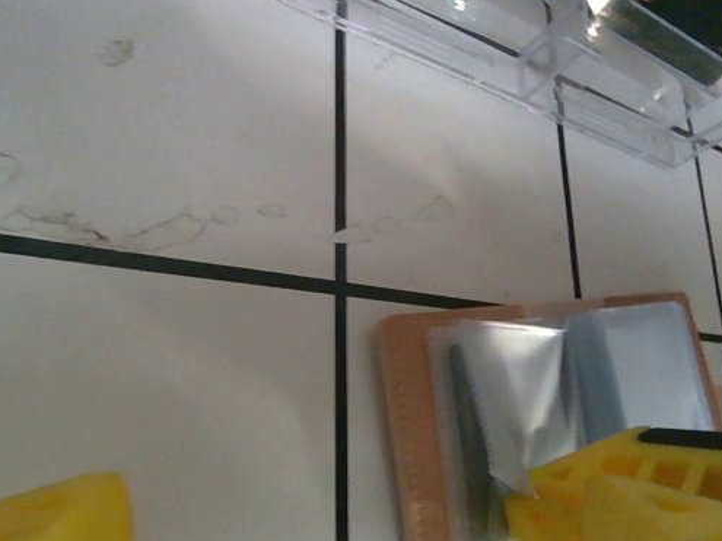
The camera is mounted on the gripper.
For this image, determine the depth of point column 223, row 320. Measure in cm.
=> 13.7 centimeters, roughly.
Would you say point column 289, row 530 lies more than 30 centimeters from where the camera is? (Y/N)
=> N.
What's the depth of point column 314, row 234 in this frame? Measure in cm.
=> About 15.7 centimeters from the camera.
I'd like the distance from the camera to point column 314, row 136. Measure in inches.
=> That's 6.5 inches.
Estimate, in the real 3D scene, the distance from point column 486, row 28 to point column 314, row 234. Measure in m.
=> Roughly 0.116 meters.
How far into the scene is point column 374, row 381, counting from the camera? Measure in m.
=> Its depth is about 0.156 meters.
